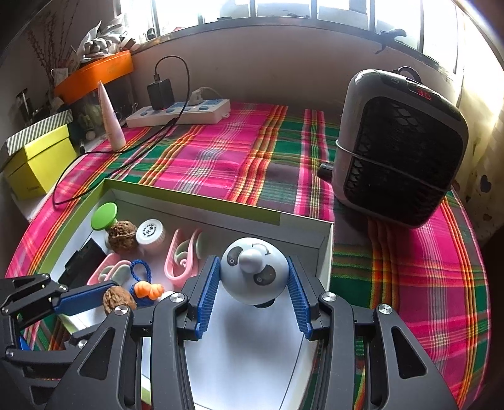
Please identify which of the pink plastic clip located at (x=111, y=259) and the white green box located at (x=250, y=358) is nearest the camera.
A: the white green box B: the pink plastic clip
A
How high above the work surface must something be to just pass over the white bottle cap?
20mm.
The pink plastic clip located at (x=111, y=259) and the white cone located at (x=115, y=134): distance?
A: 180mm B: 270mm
B
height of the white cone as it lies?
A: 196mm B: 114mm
B
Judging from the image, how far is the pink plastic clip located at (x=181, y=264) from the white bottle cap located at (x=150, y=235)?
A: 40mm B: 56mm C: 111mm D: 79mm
A
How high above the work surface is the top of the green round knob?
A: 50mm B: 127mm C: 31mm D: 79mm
C
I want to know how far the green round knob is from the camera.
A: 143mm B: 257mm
A
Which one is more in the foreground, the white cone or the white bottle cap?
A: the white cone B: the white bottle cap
B
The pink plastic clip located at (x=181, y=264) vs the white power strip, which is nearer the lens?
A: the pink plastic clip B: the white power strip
A
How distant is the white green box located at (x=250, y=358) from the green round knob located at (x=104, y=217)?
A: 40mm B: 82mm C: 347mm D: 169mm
D
